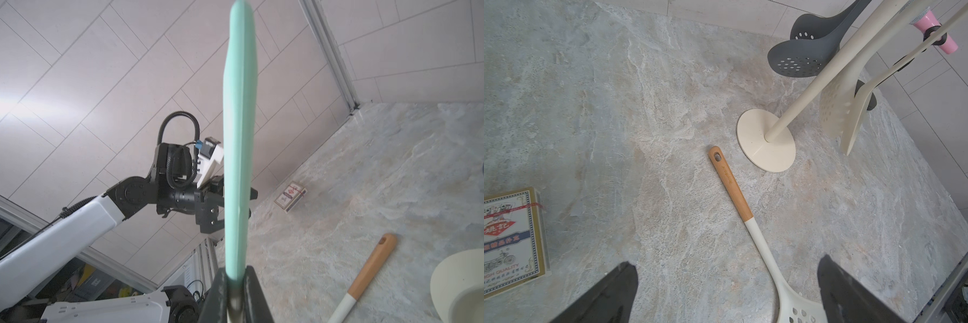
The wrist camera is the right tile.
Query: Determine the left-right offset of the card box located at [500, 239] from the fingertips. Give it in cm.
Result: 21.7 centimeters left, roughly.
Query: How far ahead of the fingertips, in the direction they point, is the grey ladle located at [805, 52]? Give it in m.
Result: 0.232 meters ahead.
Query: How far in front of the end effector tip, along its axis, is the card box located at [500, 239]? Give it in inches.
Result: Something like 2.7 inches.
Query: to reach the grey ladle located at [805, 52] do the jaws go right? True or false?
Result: true
